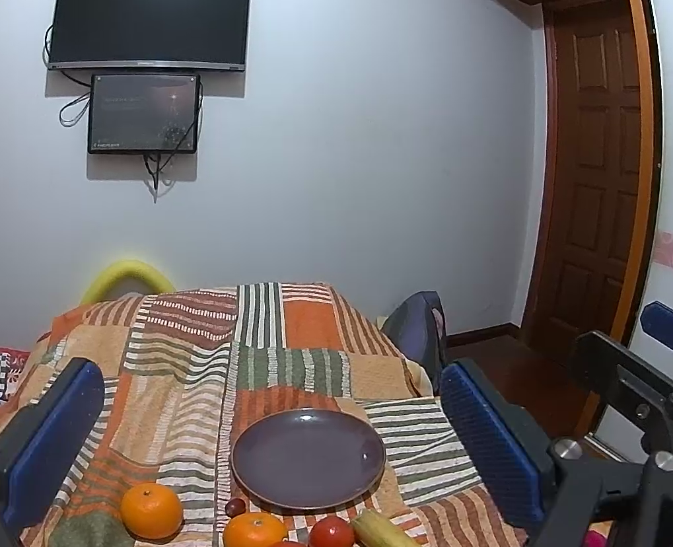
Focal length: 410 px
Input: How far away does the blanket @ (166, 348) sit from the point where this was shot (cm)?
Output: About 66.3cm from the camera.
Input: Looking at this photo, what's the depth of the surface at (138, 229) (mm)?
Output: 1374mm or so.
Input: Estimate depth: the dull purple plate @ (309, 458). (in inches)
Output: The depth is 19.3in.
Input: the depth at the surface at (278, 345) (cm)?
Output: Estimated at 76.3cm.
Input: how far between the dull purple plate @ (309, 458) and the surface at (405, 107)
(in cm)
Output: Straight line: 159.4cm.
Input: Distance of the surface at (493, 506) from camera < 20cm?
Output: no
